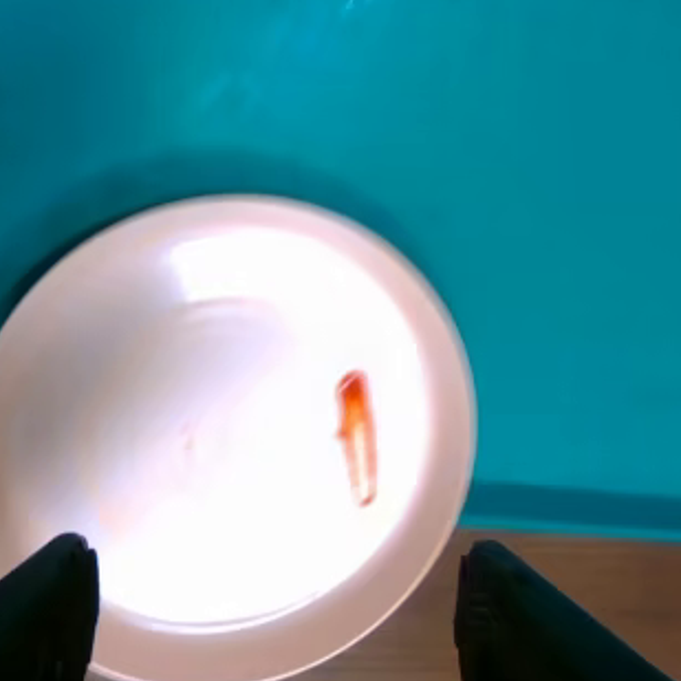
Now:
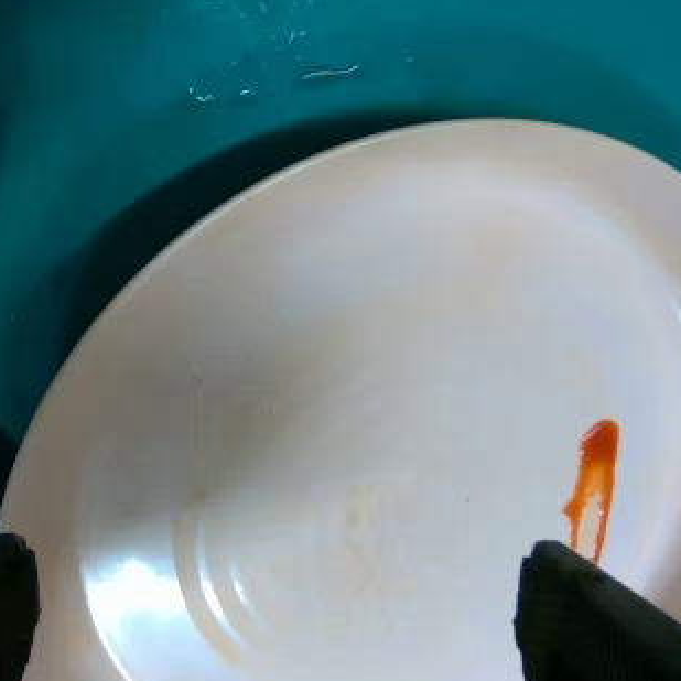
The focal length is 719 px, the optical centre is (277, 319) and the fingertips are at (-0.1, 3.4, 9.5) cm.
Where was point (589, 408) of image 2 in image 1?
[341, 367]
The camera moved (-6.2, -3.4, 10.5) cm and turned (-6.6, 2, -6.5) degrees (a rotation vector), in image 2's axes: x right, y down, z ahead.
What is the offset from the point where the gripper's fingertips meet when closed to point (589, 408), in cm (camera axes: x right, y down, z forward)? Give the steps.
In image 1: (341, 367)
Lens distortion: small
Corrected for the turn = (341, 367) rotated by (6.6, -2, 6.5) degrees = (315, 290)
Disparity in x = 315 - 589 = -274 px
Pixels from centre = 315 - 277 = 38 px
Depth = (focal length * move right - pixels from centre * move ahead) / disparity = (719 * (-6.2) - 38 * 10.5) / (-274) = (-4457.8 - 399) / (-274) = -4856.8 / (-274) = 17.7 cm
Right of the camera = (x - centre x) * depth / focal length = (589 - 277) * 17.7 / 719 = 7.7 cm
Down from the camera = (y - centre y) * depth / focal length = (408 - 319) * 17.7 / 719 = 2.2 cm
From the fingertips = (right, down, depth) - fingertips = (7.7, 2.2, 17.7) - (-0.1, 3.4, 9.5) = (7.8, -1.2, 8.2) cm
Between the fingers? no
